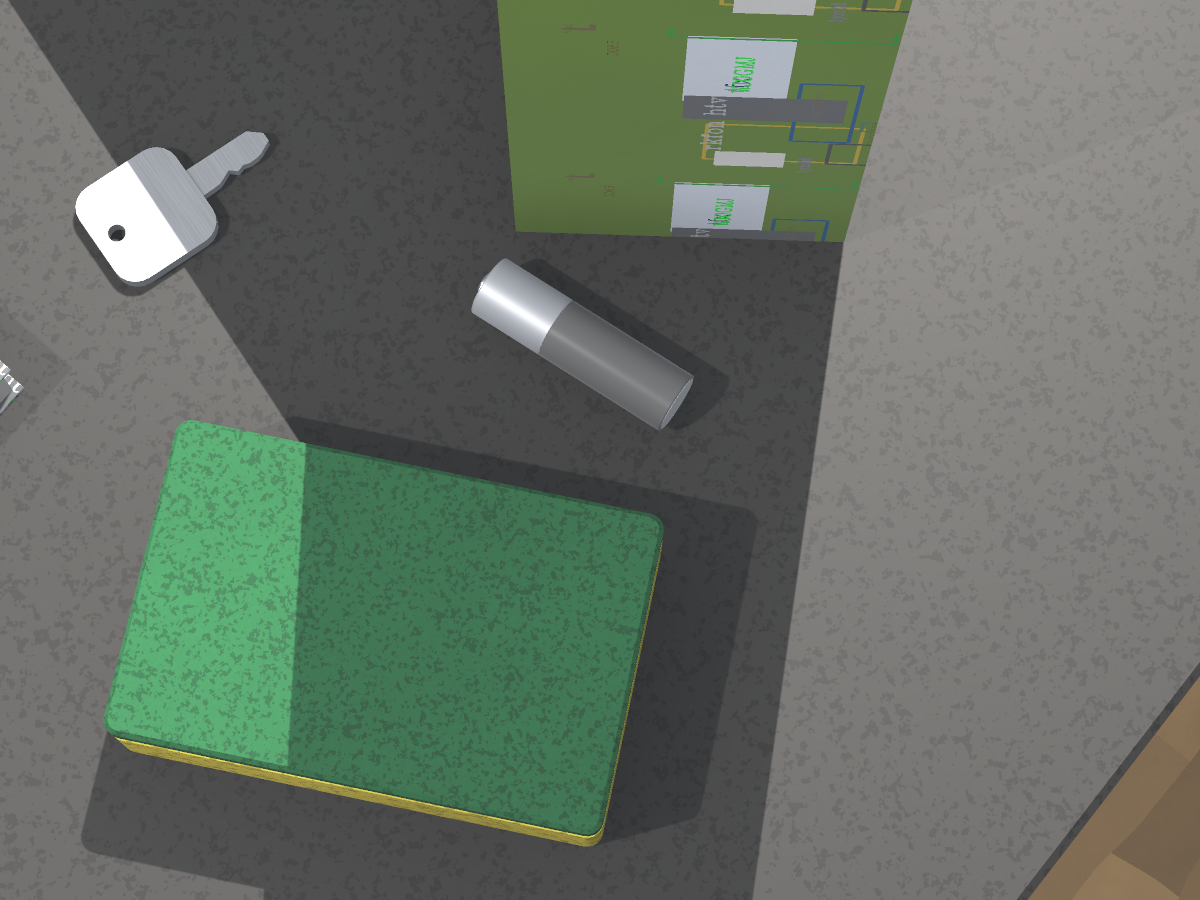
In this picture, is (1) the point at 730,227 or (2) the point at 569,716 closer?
(2) the point at 569,716

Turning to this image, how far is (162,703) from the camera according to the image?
23.58 inches

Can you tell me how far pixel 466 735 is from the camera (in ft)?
1.961

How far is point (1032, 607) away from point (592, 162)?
5.44 inches

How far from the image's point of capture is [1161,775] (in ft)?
5.000

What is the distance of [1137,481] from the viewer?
2.100 feet

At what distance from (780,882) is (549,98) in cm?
17.6

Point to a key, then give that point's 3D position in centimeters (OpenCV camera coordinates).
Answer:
(161,207), at (-9.9, -5.5, 65.0)

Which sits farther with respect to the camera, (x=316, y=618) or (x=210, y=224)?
(x=210, y=224)

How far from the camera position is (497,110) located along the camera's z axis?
0.660m

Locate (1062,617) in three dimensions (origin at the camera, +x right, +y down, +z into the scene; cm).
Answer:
(10.1, 3.7, 63.3)

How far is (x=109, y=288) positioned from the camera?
0.650 metres

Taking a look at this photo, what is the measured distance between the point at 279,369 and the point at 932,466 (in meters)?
0.147

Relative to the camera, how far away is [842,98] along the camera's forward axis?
0.563 meters

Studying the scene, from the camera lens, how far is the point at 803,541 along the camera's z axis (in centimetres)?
63.7

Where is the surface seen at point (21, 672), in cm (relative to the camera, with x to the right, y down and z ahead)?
(-12.6, 4.8, 62.9)

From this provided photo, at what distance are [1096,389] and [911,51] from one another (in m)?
0.089

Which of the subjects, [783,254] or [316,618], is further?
[783,254]
